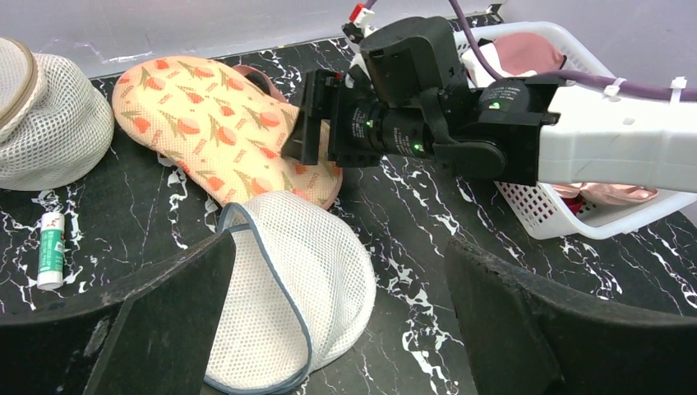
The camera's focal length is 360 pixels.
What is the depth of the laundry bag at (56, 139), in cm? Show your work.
Actual span ~ 14.5 cm
Opposite edges: (56, 56), (56, 187)
Span in pixels = 187 - 56 = 131 px
Depth = focal length * actual span / span in pixels = 360 * 14.5 / 131 = 39.8 cm
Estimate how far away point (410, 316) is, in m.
0.411
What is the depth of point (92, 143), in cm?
40.5
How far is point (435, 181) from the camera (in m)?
0.515
